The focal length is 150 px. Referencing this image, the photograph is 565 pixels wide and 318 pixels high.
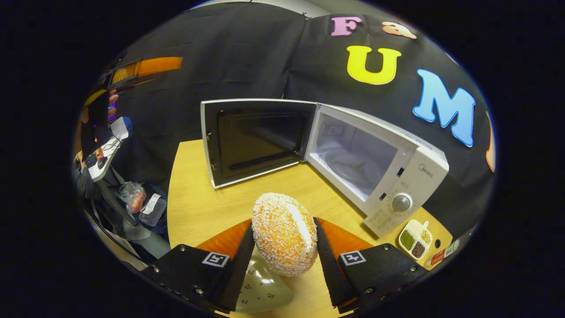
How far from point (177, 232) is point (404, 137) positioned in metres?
0.51

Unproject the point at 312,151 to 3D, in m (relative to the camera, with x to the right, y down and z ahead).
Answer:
(0.106, -0.046, 0.509)

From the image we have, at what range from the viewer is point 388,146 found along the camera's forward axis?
24.6 centimetres

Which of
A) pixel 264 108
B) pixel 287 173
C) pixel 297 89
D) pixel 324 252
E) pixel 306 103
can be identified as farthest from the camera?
pixel 297 89

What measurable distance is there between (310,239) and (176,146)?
120.5 cm

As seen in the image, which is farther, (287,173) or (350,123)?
(287,173)

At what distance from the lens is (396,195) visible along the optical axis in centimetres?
20.1

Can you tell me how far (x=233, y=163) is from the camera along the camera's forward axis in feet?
1.14

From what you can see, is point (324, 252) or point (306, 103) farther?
point (306, 103)

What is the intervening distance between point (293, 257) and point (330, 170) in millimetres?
381

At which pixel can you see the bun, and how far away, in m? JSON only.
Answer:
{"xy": [284, 231], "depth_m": 0.107}

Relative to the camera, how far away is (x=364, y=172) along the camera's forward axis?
1.450 feet

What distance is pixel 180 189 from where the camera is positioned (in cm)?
31.4

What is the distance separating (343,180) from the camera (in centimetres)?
39.1

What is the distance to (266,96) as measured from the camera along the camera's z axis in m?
1.09

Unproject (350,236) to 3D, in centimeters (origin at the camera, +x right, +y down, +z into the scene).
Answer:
(5.6, 7.0, 9.3)

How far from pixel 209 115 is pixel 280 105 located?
0.17 meters

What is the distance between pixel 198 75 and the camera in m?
0.75
